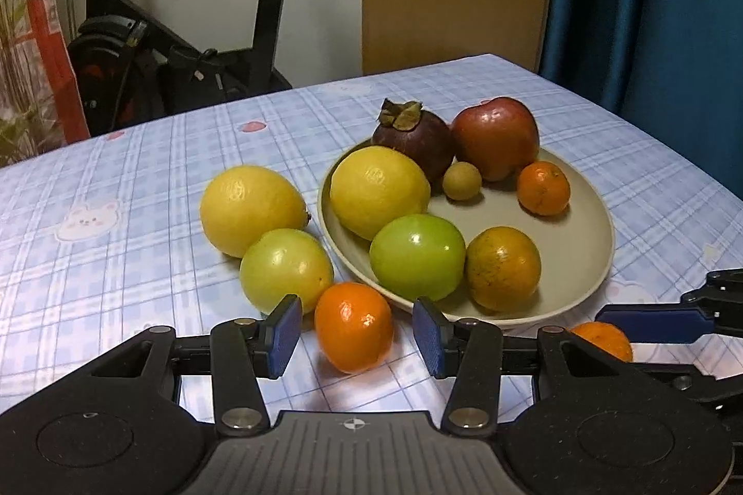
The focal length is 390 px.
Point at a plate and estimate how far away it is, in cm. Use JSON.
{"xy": [575, 242], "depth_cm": 23.2}
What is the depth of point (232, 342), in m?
0.088
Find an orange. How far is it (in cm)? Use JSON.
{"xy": [351, 317], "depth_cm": 16.5}
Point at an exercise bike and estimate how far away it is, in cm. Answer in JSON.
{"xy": [136, 72], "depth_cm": 95.9}
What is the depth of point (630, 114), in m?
0.464
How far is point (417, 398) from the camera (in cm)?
16.7
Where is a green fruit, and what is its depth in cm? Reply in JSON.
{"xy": [417, 254], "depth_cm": 18.2}
